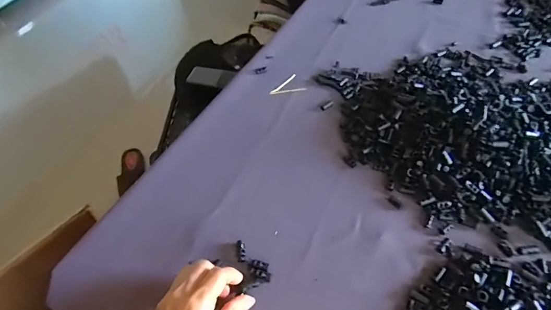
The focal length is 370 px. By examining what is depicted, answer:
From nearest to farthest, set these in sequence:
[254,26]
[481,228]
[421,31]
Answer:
[481,228] → [421,31] → [254,26]

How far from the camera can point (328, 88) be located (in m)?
0.584

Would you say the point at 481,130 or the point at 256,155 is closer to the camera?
the point at 481,130

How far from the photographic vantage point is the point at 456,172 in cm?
43.9

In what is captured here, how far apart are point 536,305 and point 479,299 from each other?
0.166 feet

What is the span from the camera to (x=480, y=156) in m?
0.438

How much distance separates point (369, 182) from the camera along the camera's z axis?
469mm

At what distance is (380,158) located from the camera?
482 mm

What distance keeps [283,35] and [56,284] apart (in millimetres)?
521

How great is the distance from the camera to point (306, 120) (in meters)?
0.551

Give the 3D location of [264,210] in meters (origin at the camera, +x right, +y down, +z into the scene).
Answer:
(-0.014, 0.069, 0.463)

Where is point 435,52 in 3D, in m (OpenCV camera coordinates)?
(0.263, -0.168, 0.612)

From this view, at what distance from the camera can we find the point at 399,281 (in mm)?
391

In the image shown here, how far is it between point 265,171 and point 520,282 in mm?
305

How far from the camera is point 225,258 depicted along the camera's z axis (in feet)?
1.387

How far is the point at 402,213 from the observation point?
17.28 inches

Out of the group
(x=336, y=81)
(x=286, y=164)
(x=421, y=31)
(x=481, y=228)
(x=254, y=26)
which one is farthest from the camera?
(x=254, y=26)

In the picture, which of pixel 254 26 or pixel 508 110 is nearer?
pixel 508 110

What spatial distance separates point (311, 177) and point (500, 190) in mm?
223

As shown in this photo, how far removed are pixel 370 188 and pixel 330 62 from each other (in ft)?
0.830

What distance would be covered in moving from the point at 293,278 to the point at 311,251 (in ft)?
0.122

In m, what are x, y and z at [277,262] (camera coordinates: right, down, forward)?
(0.002, 0.119, 0.414)
